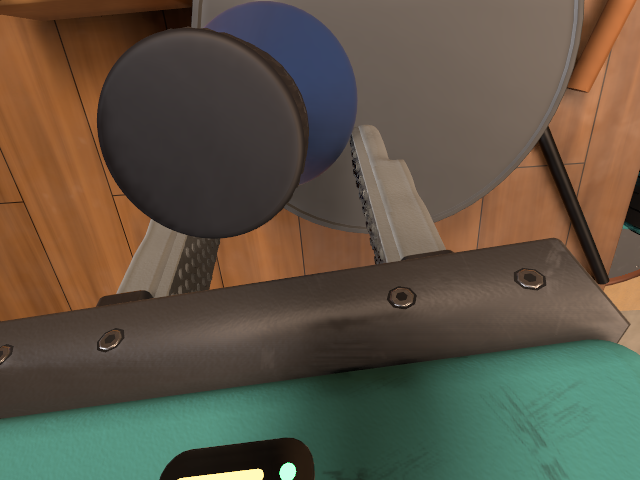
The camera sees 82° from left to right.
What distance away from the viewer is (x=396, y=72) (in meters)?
0.299

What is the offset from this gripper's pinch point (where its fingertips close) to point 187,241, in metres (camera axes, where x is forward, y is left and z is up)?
(-0.044, 0.024, -0.032)

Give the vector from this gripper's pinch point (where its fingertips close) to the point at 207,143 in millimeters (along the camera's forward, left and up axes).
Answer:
(-96, 3, -18)

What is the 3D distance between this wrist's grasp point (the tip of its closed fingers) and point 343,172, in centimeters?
19.2

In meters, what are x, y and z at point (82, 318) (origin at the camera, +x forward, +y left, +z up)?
(0.069, 0.044, -0.015)

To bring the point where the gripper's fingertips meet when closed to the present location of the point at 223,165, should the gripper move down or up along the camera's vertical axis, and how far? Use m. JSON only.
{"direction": "down", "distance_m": 0.021}

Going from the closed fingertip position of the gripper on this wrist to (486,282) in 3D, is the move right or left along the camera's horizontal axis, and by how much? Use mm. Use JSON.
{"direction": "right", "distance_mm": 41}

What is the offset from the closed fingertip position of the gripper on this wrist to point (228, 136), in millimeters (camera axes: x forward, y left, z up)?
(-97, 0, -17)

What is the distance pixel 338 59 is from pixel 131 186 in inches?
3.14

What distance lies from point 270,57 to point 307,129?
0.013 metres

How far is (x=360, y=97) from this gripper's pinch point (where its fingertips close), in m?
0.187

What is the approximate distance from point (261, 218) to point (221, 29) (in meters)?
0.073

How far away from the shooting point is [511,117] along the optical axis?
0.313 m

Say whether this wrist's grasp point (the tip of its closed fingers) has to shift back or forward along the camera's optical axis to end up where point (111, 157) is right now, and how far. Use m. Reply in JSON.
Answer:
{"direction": "back", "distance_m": 0.095}

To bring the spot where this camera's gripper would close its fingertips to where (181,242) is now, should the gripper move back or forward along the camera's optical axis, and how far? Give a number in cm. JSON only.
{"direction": "back", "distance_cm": 4.5}

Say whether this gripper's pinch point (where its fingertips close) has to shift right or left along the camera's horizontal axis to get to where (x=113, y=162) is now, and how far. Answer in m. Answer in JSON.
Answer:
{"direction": "left", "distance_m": 0.017}

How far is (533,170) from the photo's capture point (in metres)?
0.461

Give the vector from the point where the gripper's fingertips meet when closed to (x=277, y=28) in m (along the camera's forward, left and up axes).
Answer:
(-0.050, -0.002, 0.025)

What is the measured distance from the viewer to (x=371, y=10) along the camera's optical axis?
28.1cm

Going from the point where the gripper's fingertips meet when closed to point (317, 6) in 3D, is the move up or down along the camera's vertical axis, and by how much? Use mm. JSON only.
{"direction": "up", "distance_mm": 146}
